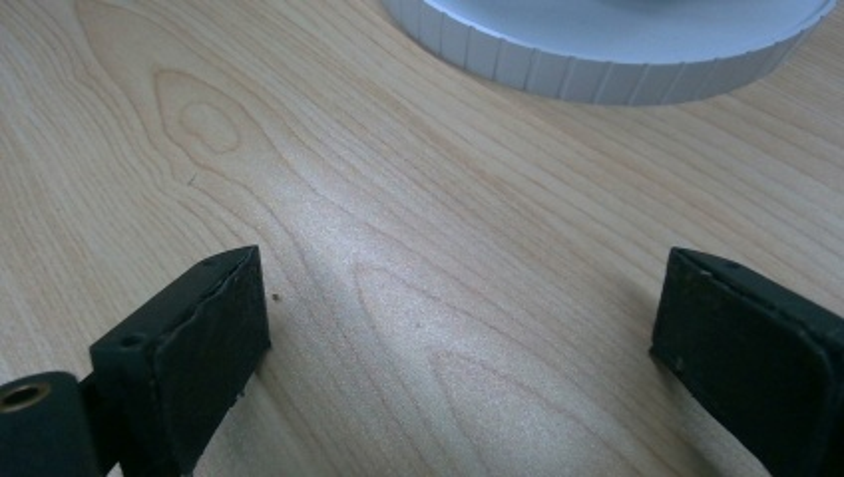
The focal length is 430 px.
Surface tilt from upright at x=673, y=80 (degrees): 8
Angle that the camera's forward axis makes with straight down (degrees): 28
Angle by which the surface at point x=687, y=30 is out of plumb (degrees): 88
